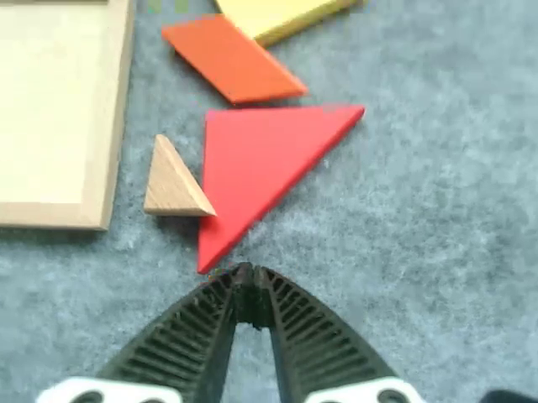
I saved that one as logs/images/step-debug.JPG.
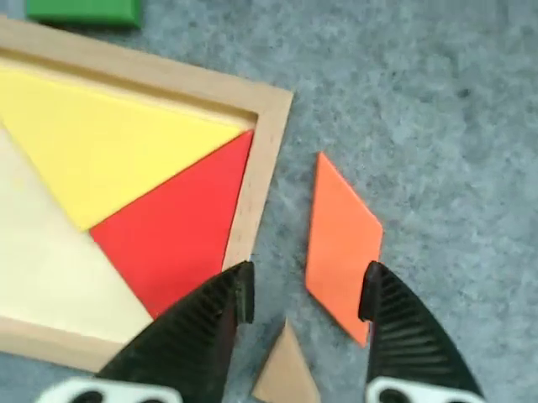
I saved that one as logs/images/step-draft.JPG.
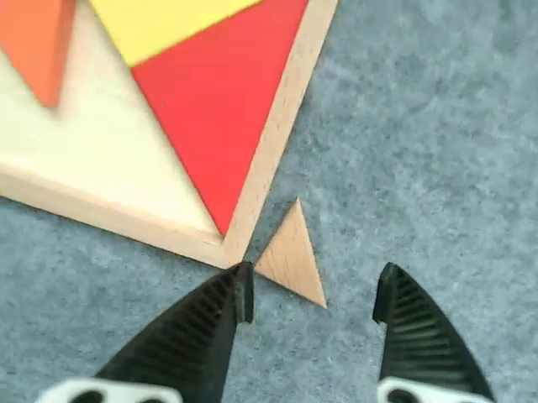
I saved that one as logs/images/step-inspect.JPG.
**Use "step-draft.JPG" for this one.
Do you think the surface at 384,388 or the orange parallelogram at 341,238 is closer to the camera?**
The surface at 384,388 is the nearer one.

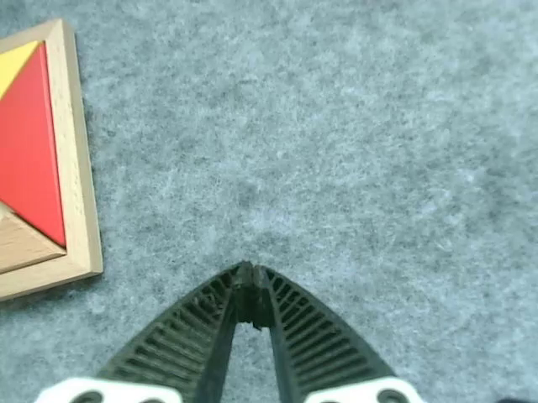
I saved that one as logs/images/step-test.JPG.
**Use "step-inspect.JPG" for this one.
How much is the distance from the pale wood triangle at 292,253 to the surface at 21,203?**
Approximately 11 cm.

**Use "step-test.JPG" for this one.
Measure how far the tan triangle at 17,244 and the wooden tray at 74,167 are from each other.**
Around 4 cm.

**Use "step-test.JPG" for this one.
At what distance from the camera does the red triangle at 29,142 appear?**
It's roughly 16 cm from the lens.

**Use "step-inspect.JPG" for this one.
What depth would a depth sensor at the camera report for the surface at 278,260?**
15 cm, roughly.

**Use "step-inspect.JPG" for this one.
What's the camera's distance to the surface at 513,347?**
16 cm.

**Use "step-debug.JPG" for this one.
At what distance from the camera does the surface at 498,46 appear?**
I'd estimate 17 cm.

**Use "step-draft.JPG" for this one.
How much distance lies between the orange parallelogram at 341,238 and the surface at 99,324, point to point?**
Straight line: 10 cm.

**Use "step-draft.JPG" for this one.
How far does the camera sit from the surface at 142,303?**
It's 14 cm away.

